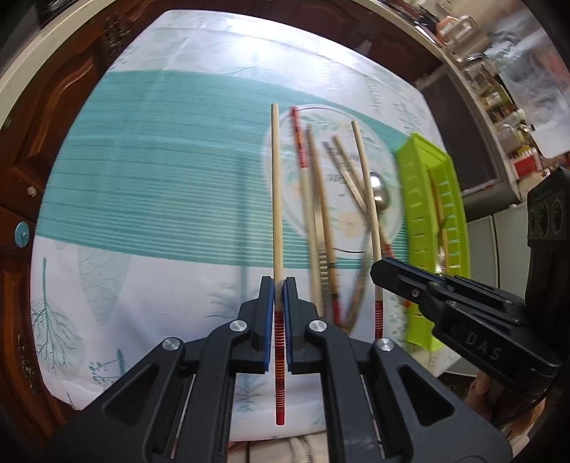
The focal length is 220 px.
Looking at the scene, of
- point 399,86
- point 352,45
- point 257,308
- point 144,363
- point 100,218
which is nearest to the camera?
point 144,363

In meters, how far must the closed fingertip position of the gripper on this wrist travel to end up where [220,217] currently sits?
0.089

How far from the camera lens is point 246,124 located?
0.731 ft

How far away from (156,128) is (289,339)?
0.227m

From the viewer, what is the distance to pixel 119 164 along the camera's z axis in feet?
0.550

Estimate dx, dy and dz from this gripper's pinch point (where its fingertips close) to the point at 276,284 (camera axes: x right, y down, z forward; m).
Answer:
(-0.001, 0.000, -0.009)

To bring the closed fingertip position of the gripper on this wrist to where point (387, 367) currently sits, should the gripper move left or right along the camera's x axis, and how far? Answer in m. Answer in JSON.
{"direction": "right", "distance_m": 0.035}

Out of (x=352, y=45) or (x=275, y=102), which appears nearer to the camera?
(x=275, y=102)

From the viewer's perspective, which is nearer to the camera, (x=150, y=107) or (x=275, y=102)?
(x=150, y=107)

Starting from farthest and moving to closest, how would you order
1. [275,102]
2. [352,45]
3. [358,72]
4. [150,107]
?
[352,45]
[358,72]
[275,102]
[150,107]

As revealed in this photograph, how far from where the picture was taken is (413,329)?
0.217m

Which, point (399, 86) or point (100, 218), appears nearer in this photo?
point (100, 218)

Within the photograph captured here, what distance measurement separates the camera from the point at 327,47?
0.334 metres

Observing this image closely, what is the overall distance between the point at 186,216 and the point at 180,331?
10.0 centimetres

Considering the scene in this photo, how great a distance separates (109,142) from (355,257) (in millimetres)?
293

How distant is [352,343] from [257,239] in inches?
5.42

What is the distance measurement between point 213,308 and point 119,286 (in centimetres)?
8.7

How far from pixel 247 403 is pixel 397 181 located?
33.1 cm

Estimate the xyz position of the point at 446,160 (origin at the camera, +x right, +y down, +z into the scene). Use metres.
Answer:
(0.296, -0.113, 0.294)

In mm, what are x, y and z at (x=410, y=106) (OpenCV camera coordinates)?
(298, -266, 379)

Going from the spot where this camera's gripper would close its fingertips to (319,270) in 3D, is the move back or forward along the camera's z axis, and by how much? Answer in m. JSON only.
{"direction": "forward", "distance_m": 0.076}

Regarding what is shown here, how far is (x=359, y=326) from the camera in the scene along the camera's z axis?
0.207 meters

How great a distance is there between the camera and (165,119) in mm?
194

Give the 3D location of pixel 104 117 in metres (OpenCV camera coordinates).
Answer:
(-0.200, -0.122, 0.169)

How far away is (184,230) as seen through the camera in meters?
0.177

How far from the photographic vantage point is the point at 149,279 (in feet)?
0.516

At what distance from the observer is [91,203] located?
150mm
